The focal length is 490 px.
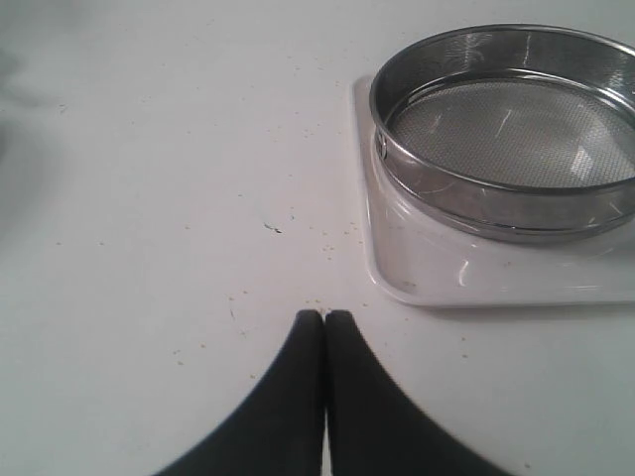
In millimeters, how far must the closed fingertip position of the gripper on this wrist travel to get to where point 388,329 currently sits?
155

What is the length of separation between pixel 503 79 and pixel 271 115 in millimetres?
204

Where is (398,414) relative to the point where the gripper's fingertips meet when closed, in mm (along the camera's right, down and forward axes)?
(11, -2, -46)

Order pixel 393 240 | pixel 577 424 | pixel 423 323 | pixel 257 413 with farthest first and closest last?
pixel 393 240 → pixel 423 323 → pixel 577 424 → pixel 257 413

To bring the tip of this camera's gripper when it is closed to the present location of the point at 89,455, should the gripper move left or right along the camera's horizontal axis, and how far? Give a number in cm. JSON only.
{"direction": "left", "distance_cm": 10.5}

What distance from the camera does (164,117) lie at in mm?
432

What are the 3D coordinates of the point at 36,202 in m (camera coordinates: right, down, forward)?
(-0.201, -0.009, 0.355)

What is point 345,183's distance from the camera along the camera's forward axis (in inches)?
14.06

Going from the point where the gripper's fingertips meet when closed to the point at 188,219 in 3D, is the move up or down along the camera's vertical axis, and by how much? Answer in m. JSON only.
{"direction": "up", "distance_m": 0.029}

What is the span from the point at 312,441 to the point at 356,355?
2.7cm

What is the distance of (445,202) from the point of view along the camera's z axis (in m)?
0.303

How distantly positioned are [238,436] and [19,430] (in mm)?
224

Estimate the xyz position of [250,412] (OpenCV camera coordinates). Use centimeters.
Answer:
(-1.0, 3.0, 7.4)

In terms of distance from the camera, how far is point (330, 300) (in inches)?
11.10

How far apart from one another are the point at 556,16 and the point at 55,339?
22.28 inches

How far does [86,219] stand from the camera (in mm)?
339

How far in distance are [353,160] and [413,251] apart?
102 millimetres

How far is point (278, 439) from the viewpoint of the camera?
0.067 m

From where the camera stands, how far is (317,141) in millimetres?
397

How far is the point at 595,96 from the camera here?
390mm

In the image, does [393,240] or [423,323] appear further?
[393,240]

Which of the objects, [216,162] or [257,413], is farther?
[216,162]

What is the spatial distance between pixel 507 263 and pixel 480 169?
0.287 ft

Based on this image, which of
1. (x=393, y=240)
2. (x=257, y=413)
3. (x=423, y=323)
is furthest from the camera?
(x=393, y=240)

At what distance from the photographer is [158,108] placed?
44.2cm

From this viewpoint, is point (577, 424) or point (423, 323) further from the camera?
point (423, 323)

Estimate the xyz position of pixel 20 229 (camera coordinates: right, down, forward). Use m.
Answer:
(-0.201, 0.009, 0.336)
